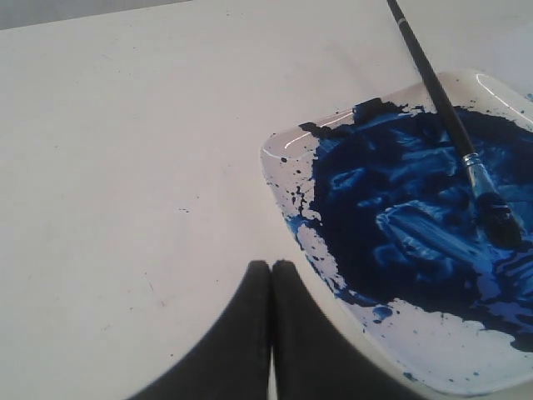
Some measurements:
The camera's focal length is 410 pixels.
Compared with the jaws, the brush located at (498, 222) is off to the right.
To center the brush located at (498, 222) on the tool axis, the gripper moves 140 millimeters right and 40 millimeters down.
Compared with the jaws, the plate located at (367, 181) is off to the right.
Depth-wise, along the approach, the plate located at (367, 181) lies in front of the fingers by 171 millimeters.
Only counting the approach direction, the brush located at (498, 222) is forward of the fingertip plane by 126 millimeters.
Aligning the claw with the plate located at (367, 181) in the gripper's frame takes 71 millimeters right and 30 millimeters down.
